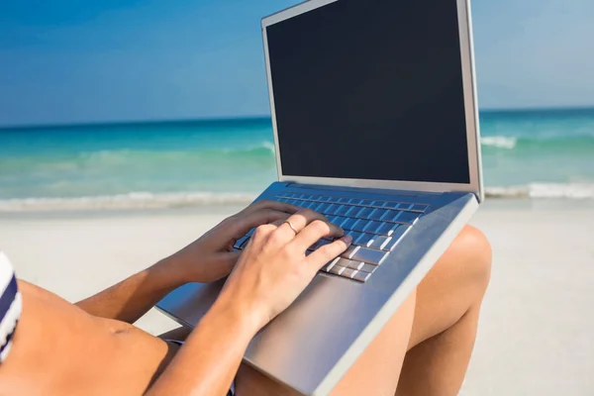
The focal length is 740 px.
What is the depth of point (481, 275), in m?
1.245
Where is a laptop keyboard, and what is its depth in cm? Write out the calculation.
Location: (360, 226)
Endpoints: (242, 238), (408, 230)
Apparent span = √((408 - 242)² + (238 - 230)²) = 166 px
Real span ≈ 26.0 cm
Depth = focal length · real span / apparent span = 740 · 26.0 / 166 = 115.9 cm
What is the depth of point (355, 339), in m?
0.937
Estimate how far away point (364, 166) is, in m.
1.348
